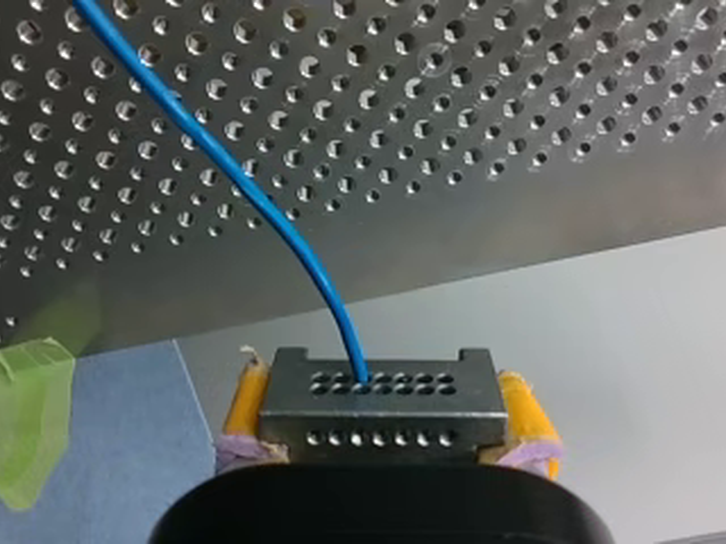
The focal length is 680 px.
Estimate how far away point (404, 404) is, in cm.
11.3
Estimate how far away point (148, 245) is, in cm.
34.1
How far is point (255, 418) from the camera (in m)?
0.12
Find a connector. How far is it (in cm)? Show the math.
Position in the image: (380, 420)
Opposite edges: (262, 404), (504, 404)
Apparent size = 504 - 262 = 242 px
True size ≈ 4.0 cm
Depth = focal length × true size / apparent size = 680 × 4.0 / 242 = 11.2 cm
